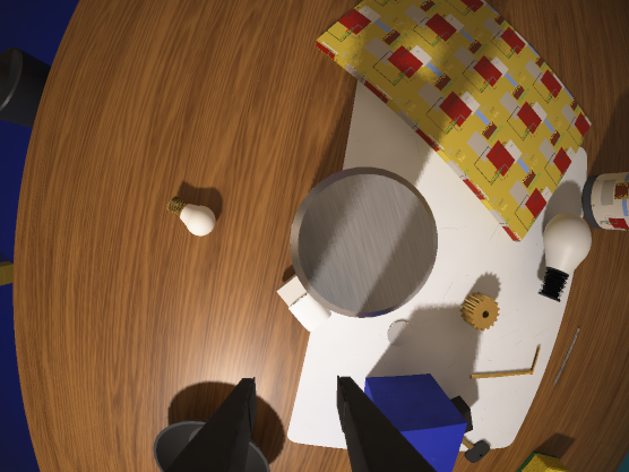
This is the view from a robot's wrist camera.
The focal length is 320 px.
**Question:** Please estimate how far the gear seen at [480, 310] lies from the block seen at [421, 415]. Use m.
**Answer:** approx. 0.101m

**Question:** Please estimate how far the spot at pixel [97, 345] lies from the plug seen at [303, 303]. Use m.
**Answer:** approx. 0.217m

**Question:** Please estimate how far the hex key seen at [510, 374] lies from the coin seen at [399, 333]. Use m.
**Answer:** approx. 0.140m

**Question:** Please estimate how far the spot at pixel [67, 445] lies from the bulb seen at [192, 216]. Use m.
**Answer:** approx. 0.367m

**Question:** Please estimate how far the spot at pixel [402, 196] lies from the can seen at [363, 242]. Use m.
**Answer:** approx. 0.029m

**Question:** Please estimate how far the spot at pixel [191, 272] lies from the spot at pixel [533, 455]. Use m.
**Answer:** approx. 0.455m

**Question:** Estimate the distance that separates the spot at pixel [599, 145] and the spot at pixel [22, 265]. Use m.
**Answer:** approx. 0.664m

